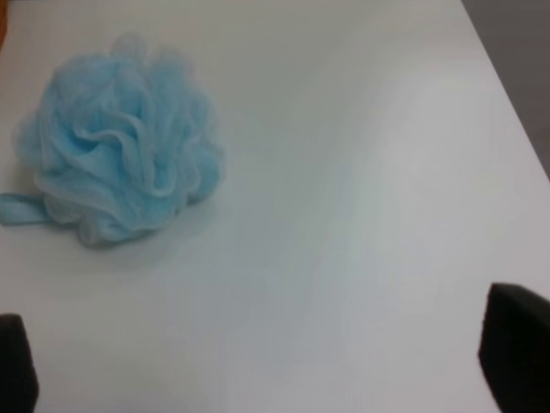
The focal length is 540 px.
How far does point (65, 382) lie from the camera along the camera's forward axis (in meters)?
0.10

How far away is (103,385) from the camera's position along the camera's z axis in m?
0.25

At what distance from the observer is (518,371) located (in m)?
0.09

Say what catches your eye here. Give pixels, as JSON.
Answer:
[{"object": "puff", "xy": [120, 175]}]

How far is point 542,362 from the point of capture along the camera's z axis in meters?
0.09

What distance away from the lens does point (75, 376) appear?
109 mm
